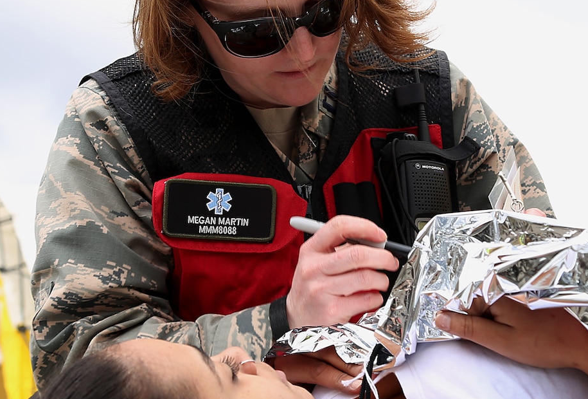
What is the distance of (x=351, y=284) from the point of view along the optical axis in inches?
65.5

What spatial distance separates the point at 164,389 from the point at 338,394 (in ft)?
1.58

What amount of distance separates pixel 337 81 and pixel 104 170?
2.18 ft

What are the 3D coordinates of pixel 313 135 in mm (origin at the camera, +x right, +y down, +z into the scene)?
(55, -172, 2347)

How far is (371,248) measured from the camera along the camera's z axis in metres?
1.66

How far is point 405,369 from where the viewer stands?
1.55m

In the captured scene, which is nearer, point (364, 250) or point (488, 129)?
point (364, 250)

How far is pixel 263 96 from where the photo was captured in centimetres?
215

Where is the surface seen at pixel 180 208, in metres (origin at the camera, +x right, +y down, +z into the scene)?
(-0.27, 0.02, 2.13)

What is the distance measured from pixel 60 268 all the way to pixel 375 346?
793 millimetres

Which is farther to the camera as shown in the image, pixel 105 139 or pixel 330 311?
pixel 105 139

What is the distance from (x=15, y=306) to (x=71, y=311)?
4239 millimetres

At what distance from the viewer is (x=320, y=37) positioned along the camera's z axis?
1981mm

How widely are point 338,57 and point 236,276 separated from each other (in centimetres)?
68

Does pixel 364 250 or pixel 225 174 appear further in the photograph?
pixel 225 174

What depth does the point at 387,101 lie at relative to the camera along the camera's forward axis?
2.34 metres

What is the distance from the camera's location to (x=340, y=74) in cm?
237

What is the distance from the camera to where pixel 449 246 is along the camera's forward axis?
150 centimetres

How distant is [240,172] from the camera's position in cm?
222

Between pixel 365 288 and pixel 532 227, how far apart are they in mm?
378

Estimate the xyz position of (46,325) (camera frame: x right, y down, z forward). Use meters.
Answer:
(-0.55, 0.29, 2.03)
